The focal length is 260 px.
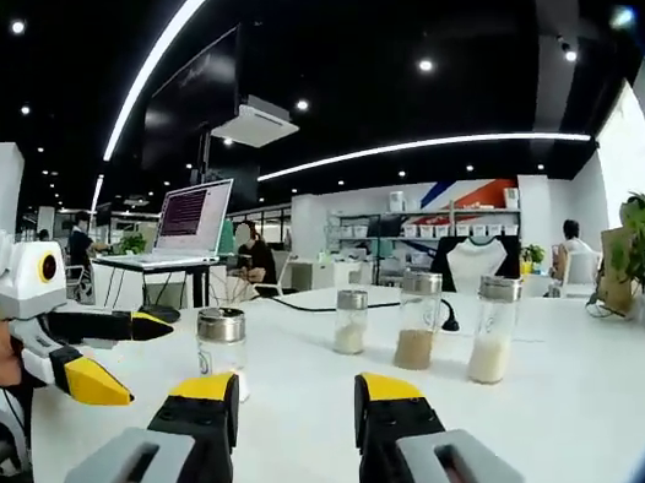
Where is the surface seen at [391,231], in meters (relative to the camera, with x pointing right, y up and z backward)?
(1.049, 0.165, -3.830)

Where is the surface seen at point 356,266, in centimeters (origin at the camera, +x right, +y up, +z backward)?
(51.9, -38.0, -394.2)

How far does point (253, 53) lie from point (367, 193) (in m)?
4.061

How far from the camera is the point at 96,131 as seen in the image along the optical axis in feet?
9.104

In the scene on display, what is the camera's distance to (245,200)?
76.10 inches

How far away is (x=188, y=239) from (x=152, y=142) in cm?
46.2

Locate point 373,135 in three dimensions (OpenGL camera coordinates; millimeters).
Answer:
(896, 1819, -4134)

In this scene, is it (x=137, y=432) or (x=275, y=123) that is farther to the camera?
(x=275, y=123)

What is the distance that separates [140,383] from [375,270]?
4.052 m

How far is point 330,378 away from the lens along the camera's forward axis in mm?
266

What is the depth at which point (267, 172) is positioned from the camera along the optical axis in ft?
17.273

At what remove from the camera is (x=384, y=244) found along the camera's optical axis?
12.549 feet

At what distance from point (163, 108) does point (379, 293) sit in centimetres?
108.6

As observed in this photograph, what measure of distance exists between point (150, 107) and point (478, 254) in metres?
1.579

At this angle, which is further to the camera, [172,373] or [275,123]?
[275,123]

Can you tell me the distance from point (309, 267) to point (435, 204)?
310.4cm

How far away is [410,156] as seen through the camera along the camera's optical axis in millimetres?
4868

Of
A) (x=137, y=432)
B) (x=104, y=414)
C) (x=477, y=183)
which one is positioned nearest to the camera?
(x=137, y=432)

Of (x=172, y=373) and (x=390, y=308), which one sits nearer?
(x=172, y=373)

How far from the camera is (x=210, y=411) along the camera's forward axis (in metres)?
0.062

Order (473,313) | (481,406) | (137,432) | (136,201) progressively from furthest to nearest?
1. (136,201)
2. (473,313)
3. (481,406)
4. (137,432)

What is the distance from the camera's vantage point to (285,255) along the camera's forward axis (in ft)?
8.677

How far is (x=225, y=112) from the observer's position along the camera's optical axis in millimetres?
579
